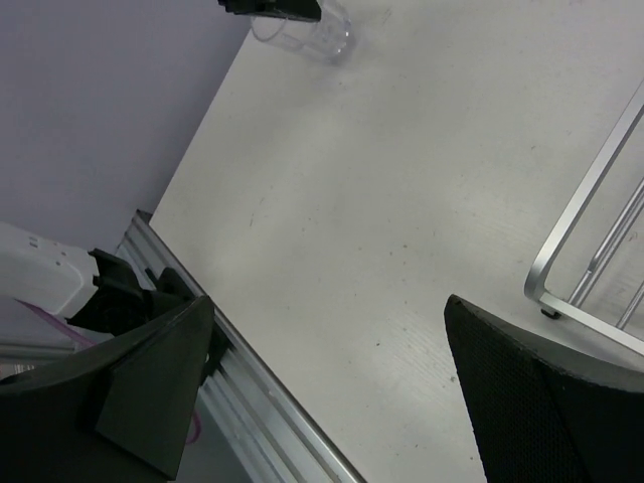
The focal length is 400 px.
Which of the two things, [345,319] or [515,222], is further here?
[345,319]

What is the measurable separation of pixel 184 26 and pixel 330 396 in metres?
0.62

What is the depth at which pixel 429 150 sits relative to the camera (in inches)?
15.04

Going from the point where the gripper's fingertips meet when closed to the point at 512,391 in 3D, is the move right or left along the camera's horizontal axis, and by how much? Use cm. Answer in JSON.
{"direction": "right", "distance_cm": 4.4}

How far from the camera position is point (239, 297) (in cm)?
49.6

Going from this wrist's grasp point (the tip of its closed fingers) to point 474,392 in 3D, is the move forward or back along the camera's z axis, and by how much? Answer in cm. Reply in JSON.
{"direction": "back", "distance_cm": 3.2}

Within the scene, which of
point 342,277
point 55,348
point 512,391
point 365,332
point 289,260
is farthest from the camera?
point 55,348

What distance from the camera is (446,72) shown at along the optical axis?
394 millimetres

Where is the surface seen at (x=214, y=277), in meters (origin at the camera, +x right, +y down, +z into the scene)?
(-0.157, 0.040, 0.540)

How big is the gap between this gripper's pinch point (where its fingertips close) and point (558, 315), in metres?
0.21

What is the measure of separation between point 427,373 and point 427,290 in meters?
0.07

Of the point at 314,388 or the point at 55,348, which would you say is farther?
the point at 55,348

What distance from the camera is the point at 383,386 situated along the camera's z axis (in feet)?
1.13

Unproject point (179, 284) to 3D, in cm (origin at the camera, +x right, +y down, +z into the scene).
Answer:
(-21.3, 5.2, 56.0)

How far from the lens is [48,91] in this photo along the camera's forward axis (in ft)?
1.88

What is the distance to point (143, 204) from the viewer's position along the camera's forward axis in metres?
0.73

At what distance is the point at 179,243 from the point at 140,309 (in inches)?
7.36

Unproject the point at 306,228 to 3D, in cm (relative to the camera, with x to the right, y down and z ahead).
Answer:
(-2.7, -2.2, 45.6)

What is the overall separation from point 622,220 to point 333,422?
0.28m

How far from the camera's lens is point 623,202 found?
272 millimetres

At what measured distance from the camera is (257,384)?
1.418ft

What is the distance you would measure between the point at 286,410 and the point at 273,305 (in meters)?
0.12

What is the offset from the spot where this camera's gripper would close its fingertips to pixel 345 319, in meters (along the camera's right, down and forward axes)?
(0.017, 0.052, 0.239)

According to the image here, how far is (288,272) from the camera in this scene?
1.493 ft

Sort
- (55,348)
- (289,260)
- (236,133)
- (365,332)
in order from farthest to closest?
(55,348)
(236,133)
(289,260)
(365,332)

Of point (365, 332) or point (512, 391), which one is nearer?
point (512, 391)

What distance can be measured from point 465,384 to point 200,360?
0.287ft
